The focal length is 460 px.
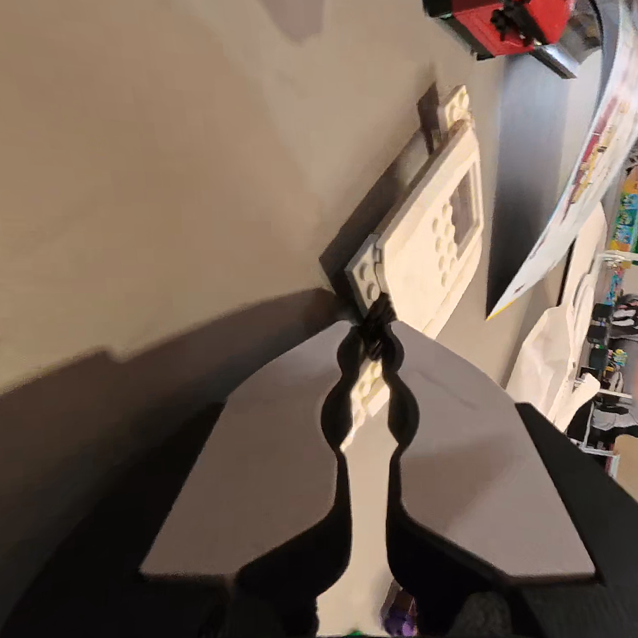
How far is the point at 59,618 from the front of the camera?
60 mm

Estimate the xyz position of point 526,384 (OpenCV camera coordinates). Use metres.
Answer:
(0.140, 0.045, 0.288)

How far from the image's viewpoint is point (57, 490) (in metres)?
0.09

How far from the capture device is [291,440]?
3.37 inches

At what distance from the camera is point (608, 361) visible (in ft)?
5.87

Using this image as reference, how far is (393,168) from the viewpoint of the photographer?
0.16 meters

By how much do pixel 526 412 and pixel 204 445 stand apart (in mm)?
63

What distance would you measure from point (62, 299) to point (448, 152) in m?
0.12

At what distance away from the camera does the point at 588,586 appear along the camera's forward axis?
5.5cm

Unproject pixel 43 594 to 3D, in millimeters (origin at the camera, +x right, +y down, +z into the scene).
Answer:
(-36, 37, 64)

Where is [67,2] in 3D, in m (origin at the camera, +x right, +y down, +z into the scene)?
(-0.039, -0.049, 0.084)

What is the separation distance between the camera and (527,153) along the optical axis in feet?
0.86

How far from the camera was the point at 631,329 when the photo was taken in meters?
1.87

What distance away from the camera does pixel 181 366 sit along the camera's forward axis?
0.355ft

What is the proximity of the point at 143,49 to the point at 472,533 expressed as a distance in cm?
10.2
